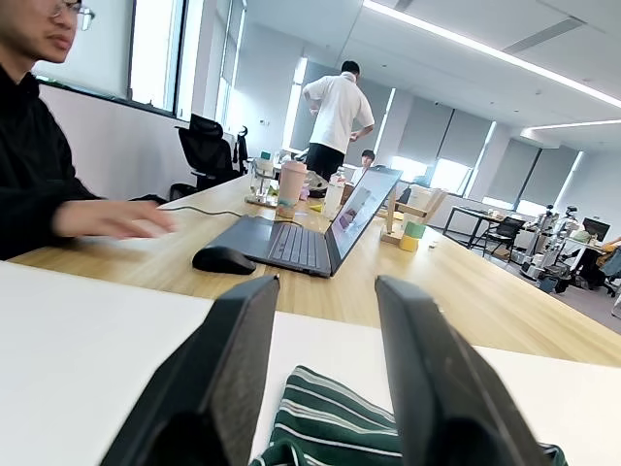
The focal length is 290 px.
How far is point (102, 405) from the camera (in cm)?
20.8
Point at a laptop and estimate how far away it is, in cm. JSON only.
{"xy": [310, 234], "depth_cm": 75.4}
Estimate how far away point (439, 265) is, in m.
0.797
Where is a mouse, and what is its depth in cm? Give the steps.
Location: (224, 258)
Endpoints: (193, 257), (254, 262)
Size in pixels = sqrt((254 - 193)^2 + (262 - 257)^2) = 61 px
True size: about 9.1 cm
Depth = focal length * true size / size in pixels = 290 * 9.1 / 61 = 43.3 cm
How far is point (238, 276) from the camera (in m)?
0.447
